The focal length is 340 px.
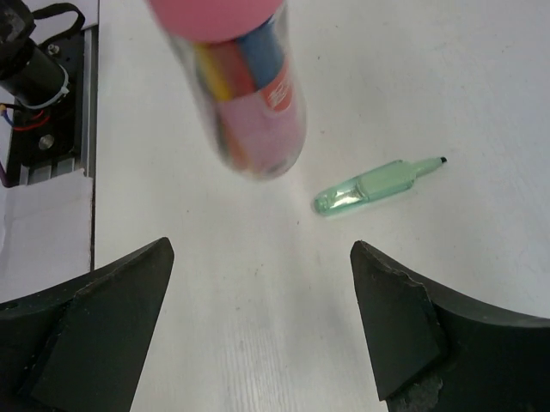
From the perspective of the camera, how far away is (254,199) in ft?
1.035

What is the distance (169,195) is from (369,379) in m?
0.241

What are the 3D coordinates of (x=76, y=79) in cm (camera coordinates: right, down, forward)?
(-24.9, -16.6, 41.8)

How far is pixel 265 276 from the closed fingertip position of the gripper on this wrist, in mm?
143

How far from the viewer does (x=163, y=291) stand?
0.469ft

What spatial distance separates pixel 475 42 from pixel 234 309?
0.346 metres

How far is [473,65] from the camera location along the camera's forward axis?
322mm

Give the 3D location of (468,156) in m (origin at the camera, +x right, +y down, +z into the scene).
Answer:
(0.168, -0.048, 0.290)

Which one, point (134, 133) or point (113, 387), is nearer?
point (113, 387)

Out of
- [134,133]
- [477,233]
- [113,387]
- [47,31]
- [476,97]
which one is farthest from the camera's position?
[47,31]

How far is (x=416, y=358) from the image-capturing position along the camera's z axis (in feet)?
0.277

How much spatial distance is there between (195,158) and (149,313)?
241 mm

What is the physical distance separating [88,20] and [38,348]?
21.08 inches

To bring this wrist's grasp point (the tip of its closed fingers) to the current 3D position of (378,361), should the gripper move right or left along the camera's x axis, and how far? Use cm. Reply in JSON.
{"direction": "right", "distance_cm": 4.1}

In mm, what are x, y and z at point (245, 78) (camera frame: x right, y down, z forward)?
(-9, -41, 103)

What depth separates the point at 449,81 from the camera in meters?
0.320

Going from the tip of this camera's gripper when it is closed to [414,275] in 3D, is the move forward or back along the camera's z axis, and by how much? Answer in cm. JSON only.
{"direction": "back", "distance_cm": 4.6}

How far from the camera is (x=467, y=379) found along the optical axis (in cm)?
6.4

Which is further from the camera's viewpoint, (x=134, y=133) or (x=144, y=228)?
(x=134, y=133)

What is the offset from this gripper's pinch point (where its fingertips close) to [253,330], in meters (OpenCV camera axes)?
(-0.012, 0.080, 0.124)

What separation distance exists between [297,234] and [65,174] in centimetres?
27.1

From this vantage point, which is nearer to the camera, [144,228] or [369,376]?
[369,376]

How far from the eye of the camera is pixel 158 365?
10.91 inches

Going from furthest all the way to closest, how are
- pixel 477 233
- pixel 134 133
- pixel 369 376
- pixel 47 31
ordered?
1. pixel 47 31
2. pixel 134 133
3. pixel 477 233
4. pixel 369 376

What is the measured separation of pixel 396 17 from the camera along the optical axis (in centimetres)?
36.2

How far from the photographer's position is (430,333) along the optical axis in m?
0.077

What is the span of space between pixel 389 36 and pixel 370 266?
32.2cm
